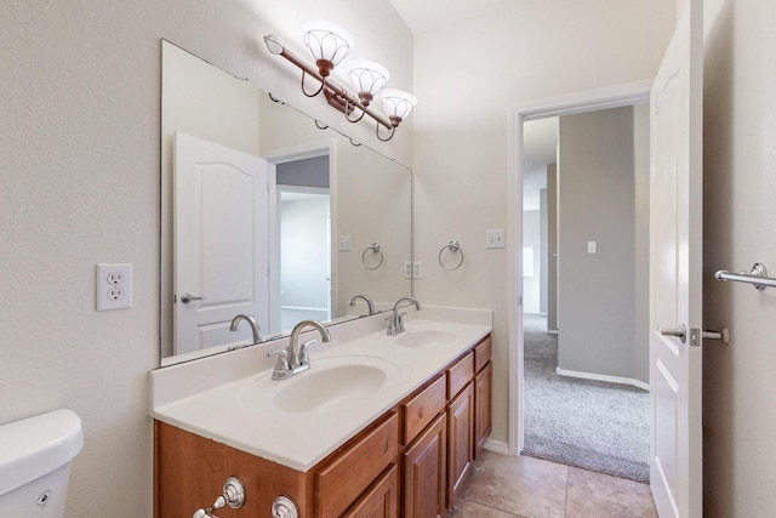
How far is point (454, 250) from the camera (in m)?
2.277
